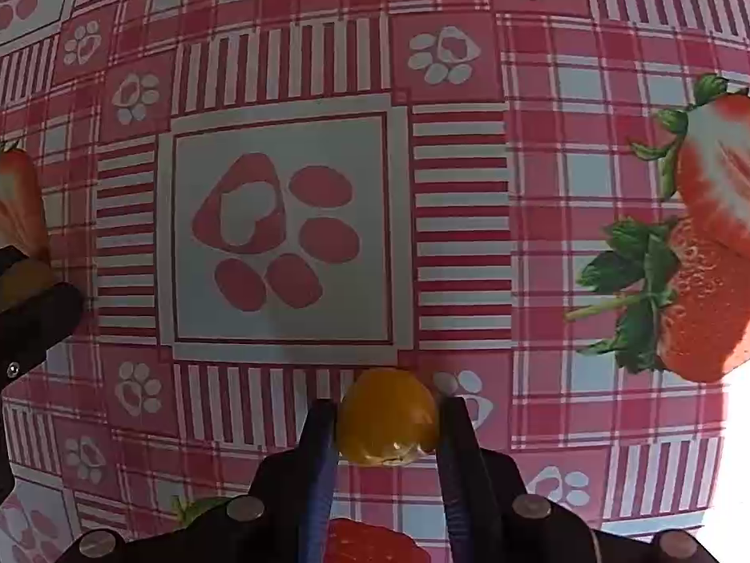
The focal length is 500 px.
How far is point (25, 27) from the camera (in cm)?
14.4
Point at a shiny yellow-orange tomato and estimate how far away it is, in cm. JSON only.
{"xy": [386, 415], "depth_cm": 10.6}
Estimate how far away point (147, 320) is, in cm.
13.9
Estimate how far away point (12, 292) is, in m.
0.128
